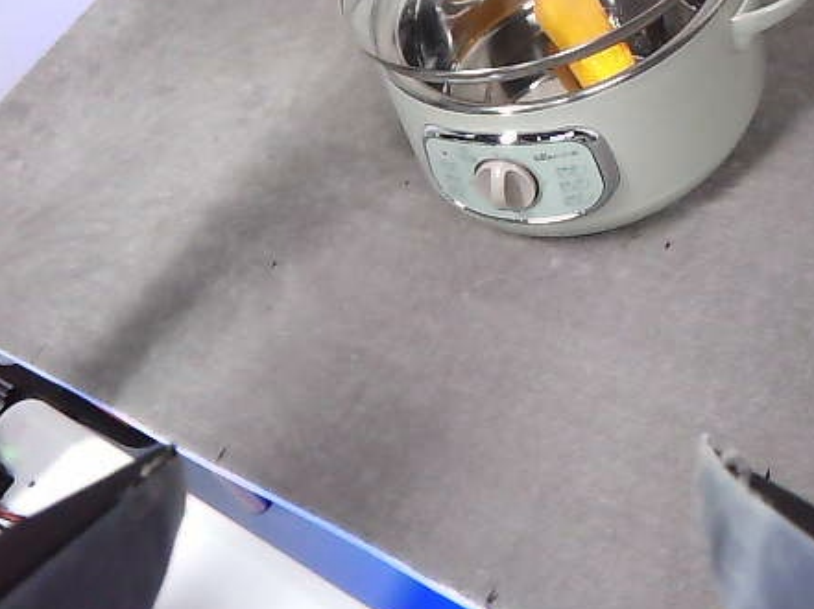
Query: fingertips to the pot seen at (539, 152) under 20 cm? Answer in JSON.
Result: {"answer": false}
